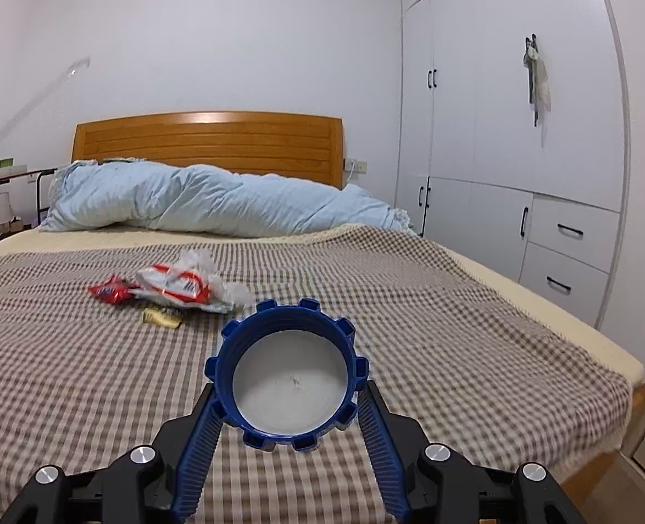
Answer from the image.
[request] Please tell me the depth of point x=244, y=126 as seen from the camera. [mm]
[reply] 1981 millimetres
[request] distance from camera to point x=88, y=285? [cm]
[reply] 52 centimetres
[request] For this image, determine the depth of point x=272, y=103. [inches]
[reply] 81 inches
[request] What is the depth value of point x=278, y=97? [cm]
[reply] 205 centimetres
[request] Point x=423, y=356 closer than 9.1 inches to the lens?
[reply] no
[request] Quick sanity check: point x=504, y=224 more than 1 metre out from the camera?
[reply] yes
